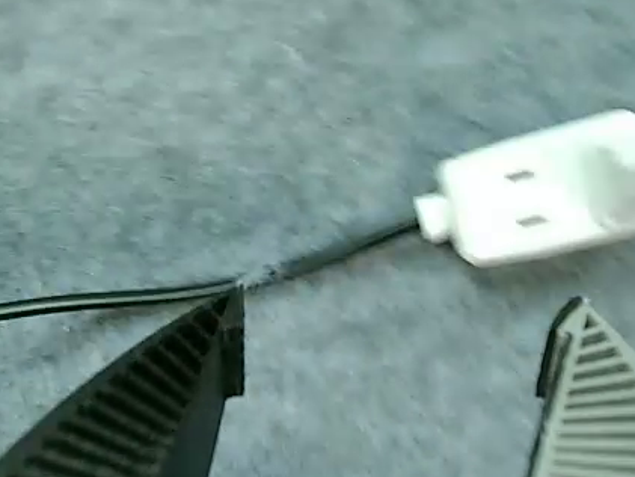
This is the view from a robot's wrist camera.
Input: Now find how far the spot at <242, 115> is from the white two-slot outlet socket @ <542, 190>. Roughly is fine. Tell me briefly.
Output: Approximately 81 mm.
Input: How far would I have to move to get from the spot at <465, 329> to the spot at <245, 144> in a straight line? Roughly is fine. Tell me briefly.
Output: Approximately 81 mm.
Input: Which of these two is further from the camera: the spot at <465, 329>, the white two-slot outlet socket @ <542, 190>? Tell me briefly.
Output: The spot at <465, 329>.
